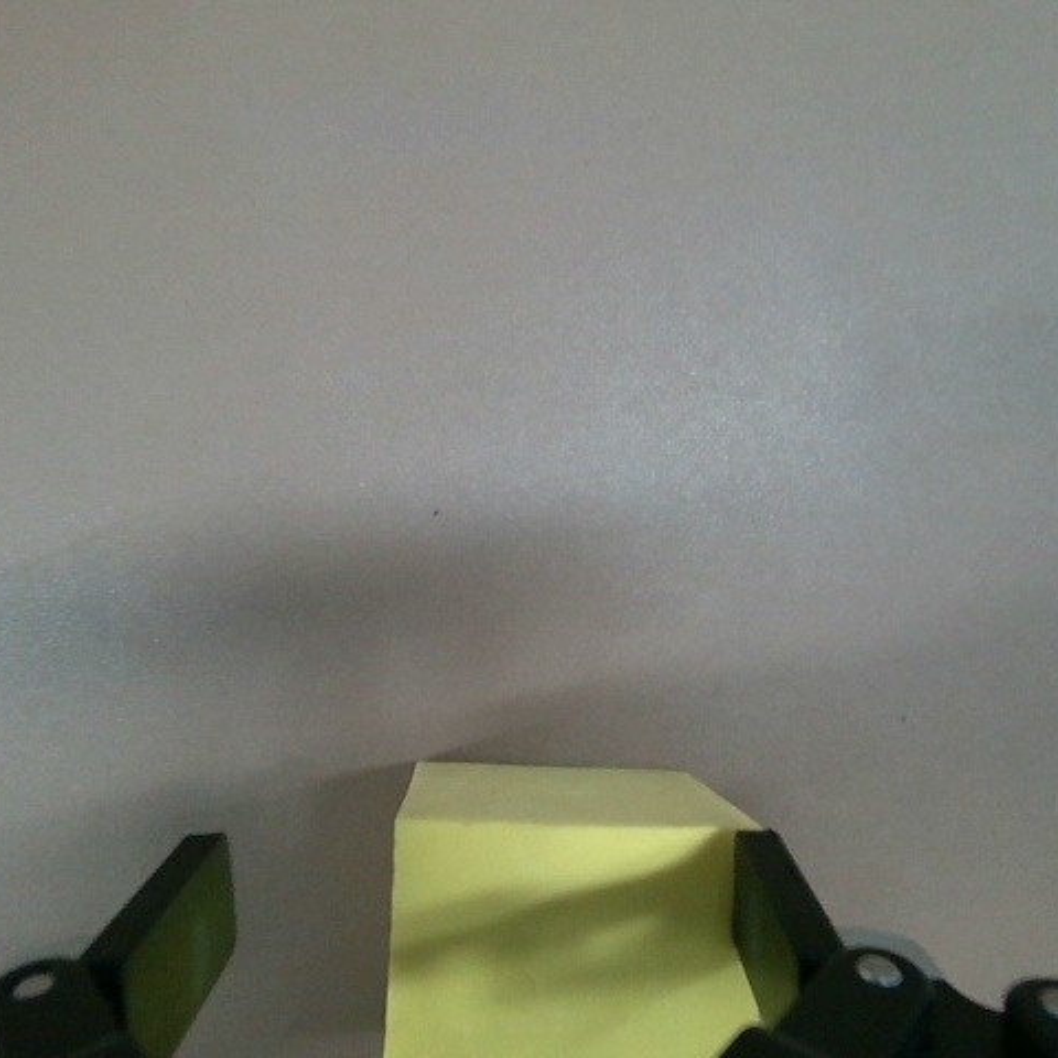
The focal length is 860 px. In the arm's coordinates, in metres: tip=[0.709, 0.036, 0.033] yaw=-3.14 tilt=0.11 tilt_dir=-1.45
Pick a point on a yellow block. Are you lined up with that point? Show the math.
Yellow block: at (569, 915)
Where the gripper would land: (484, 842)
Offset right in the image ≈ 0.016 m
Offset up in the image ≈ -0.007 m
Image right, in the arm's axes = (cos(yaw), sin(yaw)) = (cos(-3.14), sin(-3.14)) = (-1.000, -0.002)
Image up, in the arm's axes = (-sin(yaw), cos(yaw)) = (0.002, -1.000)
Move = offset right × image right + offset up × image up = 0.016 × (-1.000, -0.002) + (-0.007) × (0.002, -1.000) = (-0.016, 0.007) m
New position = tip + move = (0.709, 0.036) + (-0.016, 0.007) = (0.693, 0.043) m
Distance to move = √((-0.016)² + 0.007²) = 0.017 m
Lined up (within 0.02 m)? 0.017 < 0.02, so yes
